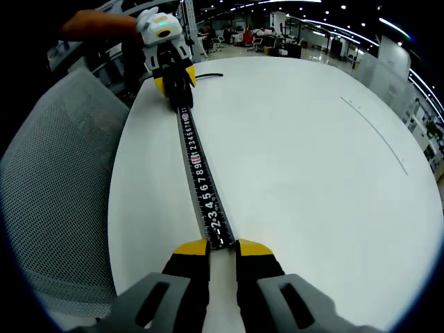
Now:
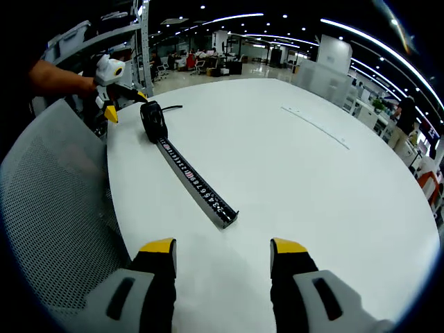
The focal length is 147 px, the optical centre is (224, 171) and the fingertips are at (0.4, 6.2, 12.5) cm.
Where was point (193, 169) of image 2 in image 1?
[202, 153]
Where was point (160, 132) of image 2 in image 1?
[183, 98]
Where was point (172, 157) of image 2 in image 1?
[185, 131]
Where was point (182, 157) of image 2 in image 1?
[196, 134]
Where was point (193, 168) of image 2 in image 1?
[203, 152]
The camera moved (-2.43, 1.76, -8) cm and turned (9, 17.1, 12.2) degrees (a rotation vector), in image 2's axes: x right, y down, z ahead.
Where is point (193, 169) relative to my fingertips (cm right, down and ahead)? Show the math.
Same point in image 1: (202, 153)
Lens distortion: small
With the camera's turn undone = (202, 153) rotated by (-9, -17.1, -12.2) degrees = (153, 186)
Parallax in x = 153 - 193 = -40 px
Pixels from centre = 153 - 224 = -71 px
Depth = (focal length * move right - pixels from centre * move ahead) / parallax = (147 * (-2.43) - (-71) * (-8)) / (-40) = (-357.21 - 568) / (-40) = -925.21 / (-40) = 23.1 cm
Right of the camera = (x - centre x) * depth / focal length = (193 - 224) * 23.1 / 147 = -4.9 cm
Down from the camera = (y - centre y) * depth / focal length = (169 - 171) * 23.1 / 147 = -0.3 cm
From the fingertips = (right, down, depth) - fingertips = (-4.9, -0.3, 23.1) - (0.4, 6.2, 12.5) = (-5.3, -6.5, 10.6) cm
Would closing now pinch that exact spot? no
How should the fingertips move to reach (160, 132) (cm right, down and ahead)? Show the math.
Same point in image 1: (183, 98)
Lens distortion: significant, but it mostly cancels in the depth
With the camera's turn undone = (183, 98) rotated by (-9, -17.1, -12.2) degrees = (120, 132)
Parallax in x = 120 - 160 = -40 px
Pixels from centre = 120 - 224 = -104 px
Depth = (focal length * move right - pixels from centre * move ahead) / parallax = (147 * (-2.43) - (-104) * (-8)) / (-40) = (-357.21 - 832) / (-40) = -1189.21 / (-40) = 29.7 cm
Right of the camera: about -14.2 cm
Down from the camera: about -8.9 cm
From the fingertips = (right, down, depth) - fingertips = (-14.2, -8.9, 29.7) - (0.4, 6.2, 12.5) = (-14.6, -15.1, 17.2) cm
Would closing now pinch that exact spot? no
